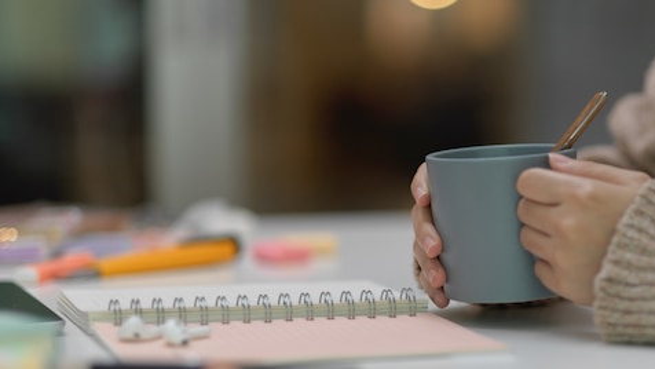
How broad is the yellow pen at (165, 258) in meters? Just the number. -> 0.015
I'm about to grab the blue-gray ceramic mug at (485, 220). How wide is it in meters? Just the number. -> 0.085
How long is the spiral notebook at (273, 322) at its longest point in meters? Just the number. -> 0.236
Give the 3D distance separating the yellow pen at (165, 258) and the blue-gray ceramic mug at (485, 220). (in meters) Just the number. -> 0.404
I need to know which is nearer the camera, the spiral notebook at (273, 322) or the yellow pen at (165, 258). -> spiral notebook
